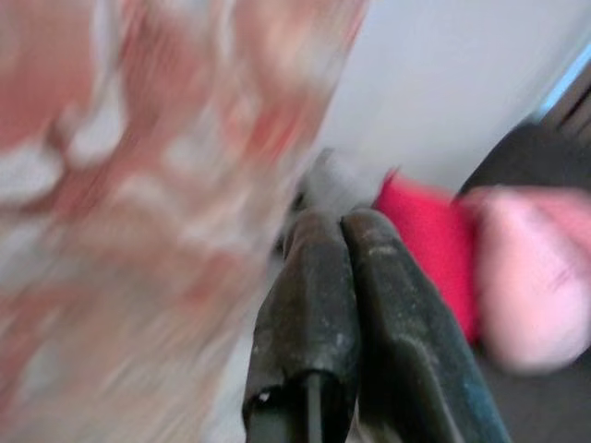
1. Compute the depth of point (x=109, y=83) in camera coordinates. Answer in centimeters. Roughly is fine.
15 cm
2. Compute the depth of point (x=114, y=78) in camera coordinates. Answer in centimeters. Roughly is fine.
15 cm
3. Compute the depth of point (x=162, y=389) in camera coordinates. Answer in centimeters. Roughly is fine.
32 cm
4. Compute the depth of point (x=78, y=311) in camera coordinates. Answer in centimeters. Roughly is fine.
21 cm
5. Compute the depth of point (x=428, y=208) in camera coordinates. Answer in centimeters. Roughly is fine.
79 cm
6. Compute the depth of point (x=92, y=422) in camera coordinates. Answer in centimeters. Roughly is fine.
27 cm
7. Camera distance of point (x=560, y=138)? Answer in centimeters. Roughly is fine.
92 cm
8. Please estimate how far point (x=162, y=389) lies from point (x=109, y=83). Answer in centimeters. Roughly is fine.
27 cm
